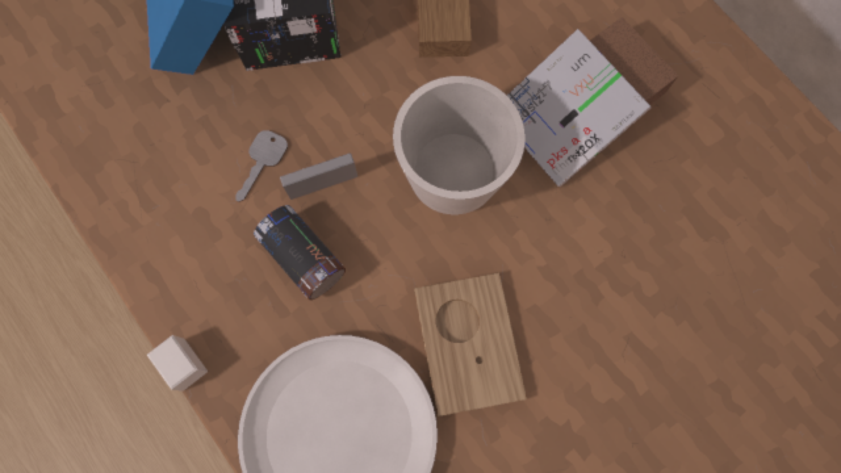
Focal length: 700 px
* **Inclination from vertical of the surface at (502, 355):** 90°
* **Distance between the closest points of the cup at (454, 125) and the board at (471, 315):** 2 in
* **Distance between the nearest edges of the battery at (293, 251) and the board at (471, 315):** 2 in
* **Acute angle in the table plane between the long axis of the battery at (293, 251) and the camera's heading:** 42°
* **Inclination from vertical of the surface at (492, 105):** 8°
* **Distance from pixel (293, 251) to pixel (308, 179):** 2 in
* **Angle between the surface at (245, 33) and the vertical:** 0°
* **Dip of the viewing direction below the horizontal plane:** 76°
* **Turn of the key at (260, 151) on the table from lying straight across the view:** 63°
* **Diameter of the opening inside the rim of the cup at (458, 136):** 3 in
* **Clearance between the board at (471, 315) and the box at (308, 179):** 4 in
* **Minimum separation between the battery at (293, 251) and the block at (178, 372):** 3 in
